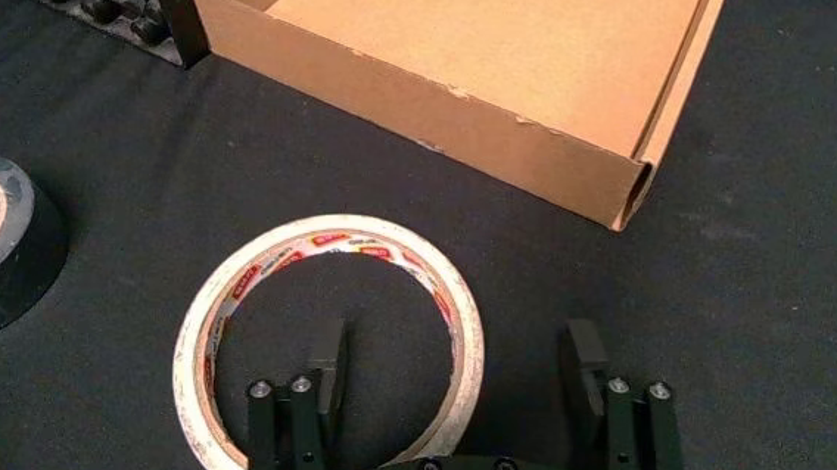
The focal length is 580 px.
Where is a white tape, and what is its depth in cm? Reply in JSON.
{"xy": [295, 240], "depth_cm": 20.1}
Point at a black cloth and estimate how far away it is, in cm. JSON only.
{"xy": [750, 289], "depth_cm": 19.9}
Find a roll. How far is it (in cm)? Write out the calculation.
Position in the image: (13, 240)
Edges: (13, 164), (13, 320)
Apparent size = 320 - 164 = 156 px
Actual size ~ 5.2 cm
Depth = focal length * actual size / apparent size = 580 * 5.2 / 156 = 19.3 cm
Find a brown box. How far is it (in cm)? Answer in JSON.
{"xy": [506, 0], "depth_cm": 29.5}
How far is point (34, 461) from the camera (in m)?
0.162
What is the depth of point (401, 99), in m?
0.220
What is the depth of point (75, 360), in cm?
17.9
